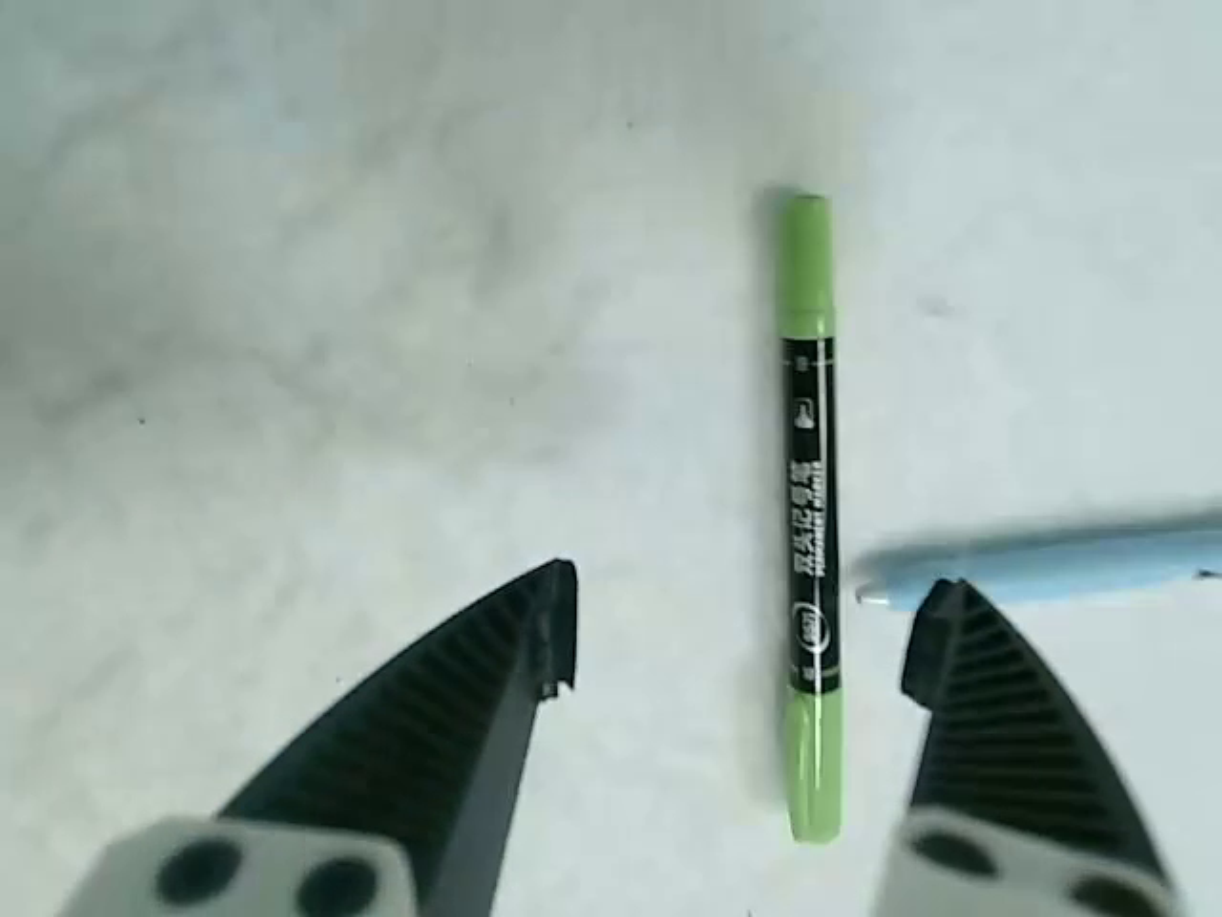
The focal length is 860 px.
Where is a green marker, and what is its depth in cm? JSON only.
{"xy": [812, 518], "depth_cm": 18.3}
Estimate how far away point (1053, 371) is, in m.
0.186
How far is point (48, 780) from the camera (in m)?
0.177
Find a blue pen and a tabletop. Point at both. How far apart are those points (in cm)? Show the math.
Blue pen: pixel (1051, 562), depth ≈ 19.6 cm
Tabletop: pixel (289, 287), depth ≈ 15.6 cm
Difference across the image ≈ 16.6 cm
Depth difference = 19.6 - 15.6 = 4.0 cm
Total distance = √(difference across the image² + depth difference²) = √(16.6² + 4.0²) = 17.1 cm
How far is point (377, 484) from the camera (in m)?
0.169
